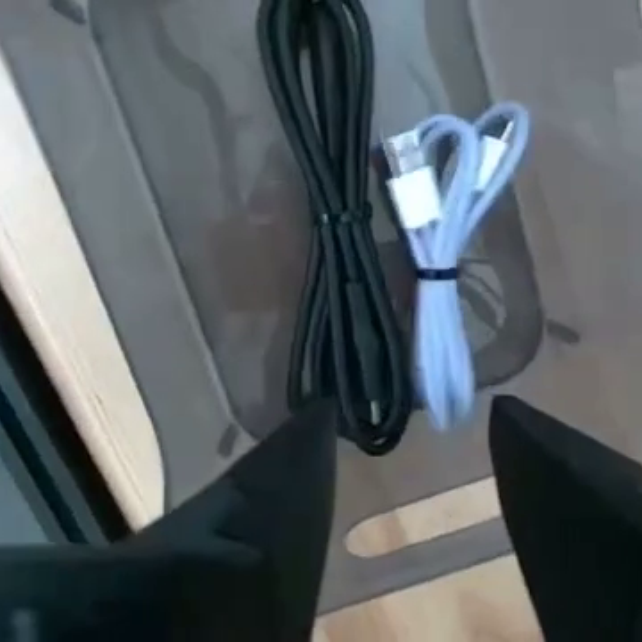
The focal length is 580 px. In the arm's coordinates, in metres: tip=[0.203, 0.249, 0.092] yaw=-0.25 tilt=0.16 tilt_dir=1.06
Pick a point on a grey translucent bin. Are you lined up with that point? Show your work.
Grey translucent bin: at (134, 70)
Spot straight below the gripper: (397, 339)
Offset right in the image ≈ -0.080 m
Offset up in the image ≈ 0.081 m
Image right, in the arm's axes = (cos(yaw), sin(yaw)) = (cos(-0.25), sin(-0.25)) = (0.969, -0.247)
Image up, in the arm's axes = (-sin(yaw), cos(yaw)) = (0.247, 0.969)
Move = offset right × image right + offset up × image up = -0.080 × (0.969, -0.247) + 0.081 × (0.247, 0.969) = (-0.058, 0.098) m
Goal = tip + move = (0.203, 0.249) + (-0.058, 0.098) = (0.145, 0.347) m
Distance to move = √((-0.058)² + 0.098²) = 0.114 m
Lined up (within 0.02 m)? 0.114 ≥ 0.02, so no
